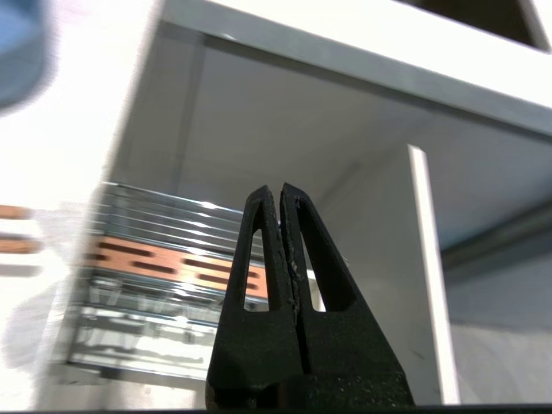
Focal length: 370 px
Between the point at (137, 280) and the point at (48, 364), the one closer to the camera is the point at (48, 364).
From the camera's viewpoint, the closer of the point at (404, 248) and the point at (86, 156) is the point at (86, 156).
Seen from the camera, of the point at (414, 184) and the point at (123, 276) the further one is the point at (123, 276).
